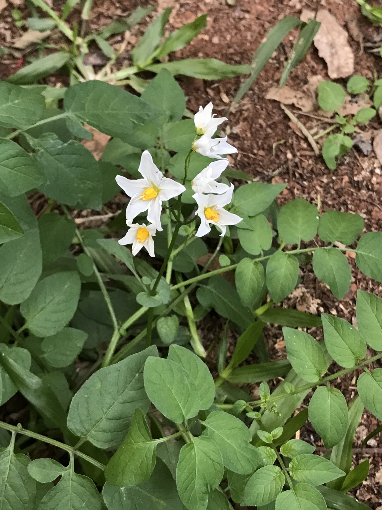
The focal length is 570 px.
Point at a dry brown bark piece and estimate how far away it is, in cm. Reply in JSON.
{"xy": [332, 44], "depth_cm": 40.9}
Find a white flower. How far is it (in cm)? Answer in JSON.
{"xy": [148, 191], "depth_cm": 23.6}
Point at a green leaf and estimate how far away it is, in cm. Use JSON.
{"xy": [202, 69], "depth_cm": 38.5}
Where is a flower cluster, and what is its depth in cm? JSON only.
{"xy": [170, 188], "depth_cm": 23.0}
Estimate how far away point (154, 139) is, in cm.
30.4
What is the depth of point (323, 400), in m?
0.244
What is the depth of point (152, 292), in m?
0.264
